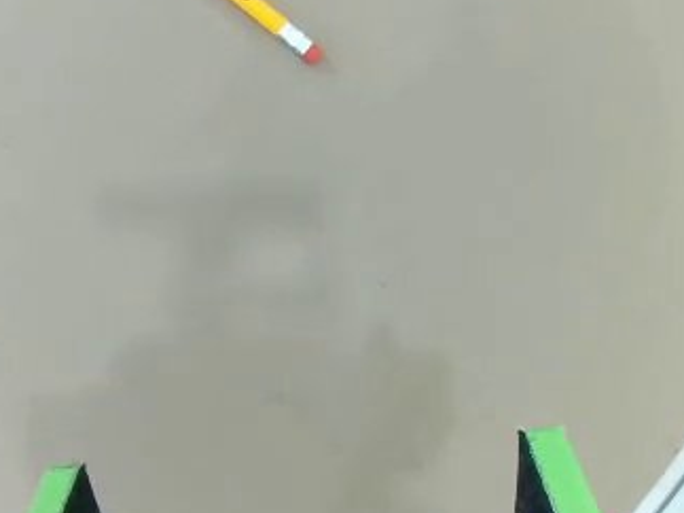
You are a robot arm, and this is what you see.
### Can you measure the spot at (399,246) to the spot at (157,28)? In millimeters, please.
It's about 128 millimeters.

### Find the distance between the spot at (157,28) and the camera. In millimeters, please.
Looks like 286 millimeters.

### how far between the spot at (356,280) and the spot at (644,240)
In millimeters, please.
Just about 127 millimeters.

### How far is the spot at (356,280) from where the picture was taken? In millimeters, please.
I'd estimate 297 millimeters.

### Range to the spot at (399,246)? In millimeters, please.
The camera is 299 millimeters from the spot at (399,246).

